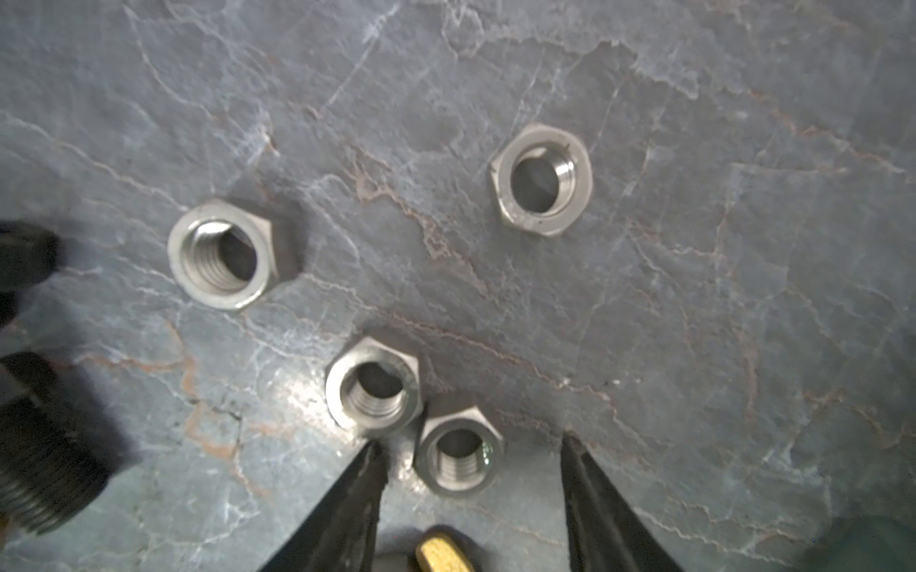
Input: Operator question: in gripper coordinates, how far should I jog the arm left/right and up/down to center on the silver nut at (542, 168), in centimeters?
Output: right 1.6, up 7.4
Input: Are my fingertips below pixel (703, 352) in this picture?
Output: yes
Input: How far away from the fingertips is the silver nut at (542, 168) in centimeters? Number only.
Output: 8.0
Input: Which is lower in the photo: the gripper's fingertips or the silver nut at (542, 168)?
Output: the gripper's fingertips
